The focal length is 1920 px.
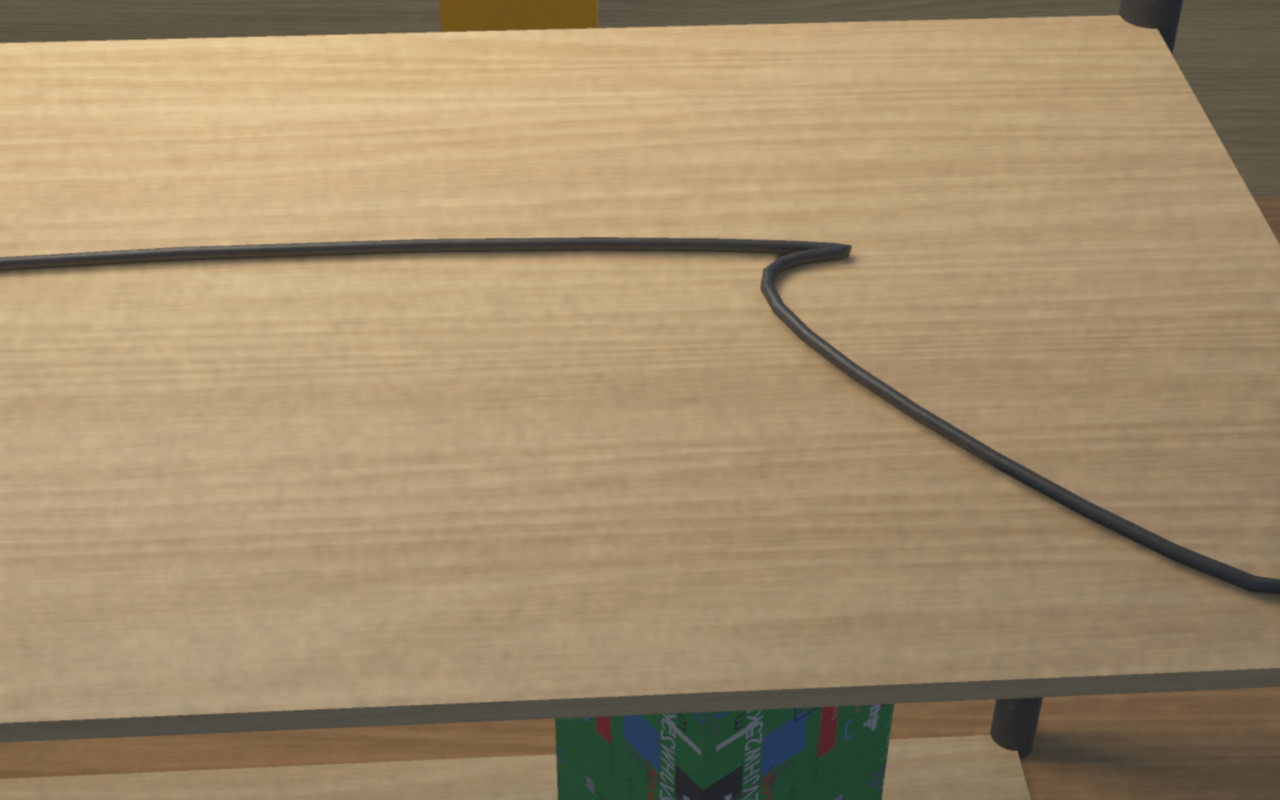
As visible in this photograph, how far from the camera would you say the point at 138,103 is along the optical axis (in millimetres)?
490

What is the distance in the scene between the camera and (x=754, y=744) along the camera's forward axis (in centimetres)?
53.1

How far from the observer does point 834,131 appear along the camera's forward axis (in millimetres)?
481

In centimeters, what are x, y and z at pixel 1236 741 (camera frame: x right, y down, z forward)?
(22.4, 12.8, 72.1)

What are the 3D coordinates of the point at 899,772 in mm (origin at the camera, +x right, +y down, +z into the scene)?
(95, 136, 702)

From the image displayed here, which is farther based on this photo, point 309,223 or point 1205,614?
point 309,223

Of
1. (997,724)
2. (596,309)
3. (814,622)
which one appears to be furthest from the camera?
(997,724)

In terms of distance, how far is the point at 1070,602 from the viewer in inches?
13.88

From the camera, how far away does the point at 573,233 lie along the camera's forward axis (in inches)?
17.54

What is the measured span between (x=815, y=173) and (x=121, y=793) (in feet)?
1.24

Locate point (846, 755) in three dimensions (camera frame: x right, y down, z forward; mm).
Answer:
(61, 105, 570)

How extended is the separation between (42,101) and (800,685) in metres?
0.27

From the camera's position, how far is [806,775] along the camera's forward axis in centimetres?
56.0

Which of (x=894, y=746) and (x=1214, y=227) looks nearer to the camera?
(x=1214, y=227)

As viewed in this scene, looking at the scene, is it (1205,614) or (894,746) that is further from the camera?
(894,746)

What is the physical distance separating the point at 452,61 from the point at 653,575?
0.658 ft

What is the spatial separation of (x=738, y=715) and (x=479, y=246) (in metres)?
0.16

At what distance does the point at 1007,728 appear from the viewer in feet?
2.31

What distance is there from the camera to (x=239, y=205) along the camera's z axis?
0.45 m

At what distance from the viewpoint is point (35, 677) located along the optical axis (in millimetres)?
337

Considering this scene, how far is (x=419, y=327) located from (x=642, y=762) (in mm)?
185

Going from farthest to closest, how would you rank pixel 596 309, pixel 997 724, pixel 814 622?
pixel 997 724 → pixel 596 309 → pixel 814 622

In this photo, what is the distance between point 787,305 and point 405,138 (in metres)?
0.11
